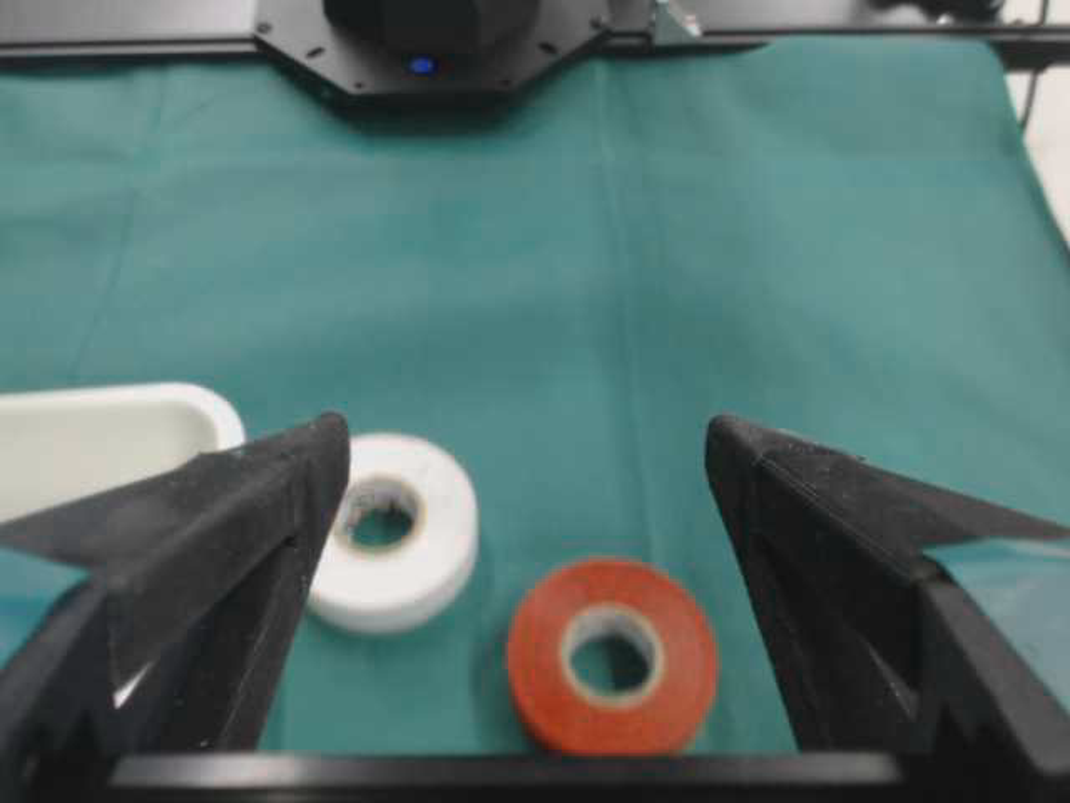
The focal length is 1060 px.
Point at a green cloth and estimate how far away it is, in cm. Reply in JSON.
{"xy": [796, 235], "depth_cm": 54.4}
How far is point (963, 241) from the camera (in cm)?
54.5
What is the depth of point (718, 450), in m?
0.161
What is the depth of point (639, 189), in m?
0.565
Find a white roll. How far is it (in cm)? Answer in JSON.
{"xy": [370, 589], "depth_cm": 39.7}
